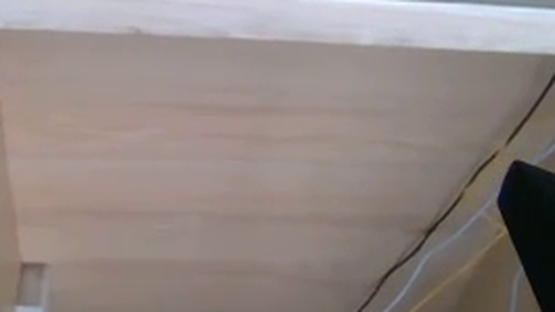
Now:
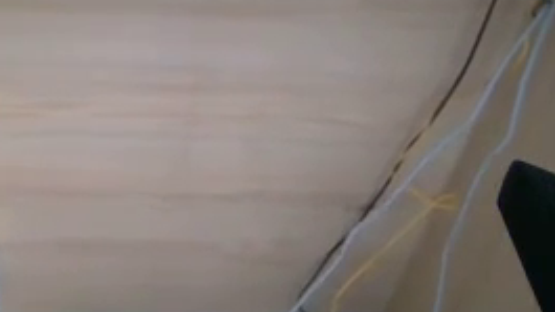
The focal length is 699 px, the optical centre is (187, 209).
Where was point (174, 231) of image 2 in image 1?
[231, 253]
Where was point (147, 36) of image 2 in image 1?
[220, 58]
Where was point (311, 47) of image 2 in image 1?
[386, 69]
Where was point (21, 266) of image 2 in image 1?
[72, 288]
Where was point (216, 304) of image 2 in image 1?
out of view
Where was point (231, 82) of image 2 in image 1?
[301, 105]
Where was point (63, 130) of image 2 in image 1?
[126, 153]
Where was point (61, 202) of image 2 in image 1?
[118, 224]
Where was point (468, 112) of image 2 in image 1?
[544, 135]
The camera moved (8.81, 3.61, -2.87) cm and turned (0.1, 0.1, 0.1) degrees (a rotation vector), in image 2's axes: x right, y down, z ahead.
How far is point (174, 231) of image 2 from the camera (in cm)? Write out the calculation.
In image 1: (231, 253)
Lens distortion: small
With the camera's turn undone = (231, 253) rotated by (-0.1, -0.1, -0.1) degrees = (230, 254)
Shift in x = 230 - 174 = 56 px
Pixels from centre = 230 - 187 = 43 px
Depth = (focal length · move right - pixels from centre · move ahead) / shift = (699 · 8.81 - 43 · (-2.87)) / 56 = (6158.19 - (-123.41)) / 56 = 6281.6 / 56 = 112.2 cm
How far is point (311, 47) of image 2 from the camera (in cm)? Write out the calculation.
In image 1: (386, 69)
Lens distortion: small
With the camera's turn undone = (386, 69) rotated by (-0.1, -0.1, -0.1) degrees = (384, 70)
Shift in x = 384 - 311 = 73 px
Pixels from centre = 384 - 187 = 197 px
Depth = (focal length · move right - pixels from centre · move ahead) / shift = (699 · 8.81 - 197 · (-2.87)) / 73 = (6158.19 - (-565.39)) / 73 = 6723.58 / 73 = 92.1 cm
